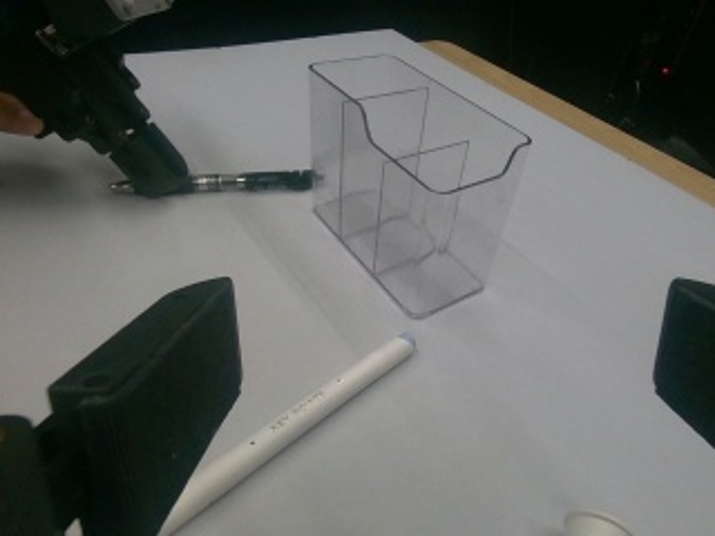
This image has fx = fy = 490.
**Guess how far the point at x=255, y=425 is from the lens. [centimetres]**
approx. 22.4 centimetres

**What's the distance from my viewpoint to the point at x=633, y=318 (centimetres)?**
approx. 29.0 centimetres

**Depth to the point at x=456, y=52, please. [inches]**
approx. 28.0 inches

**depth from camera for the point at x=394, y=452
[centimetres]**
approx. 21.8 centimetres

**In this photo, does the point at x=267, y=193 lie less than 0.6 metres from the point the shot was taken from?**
yep

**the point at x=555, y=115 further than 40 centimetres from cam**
yep

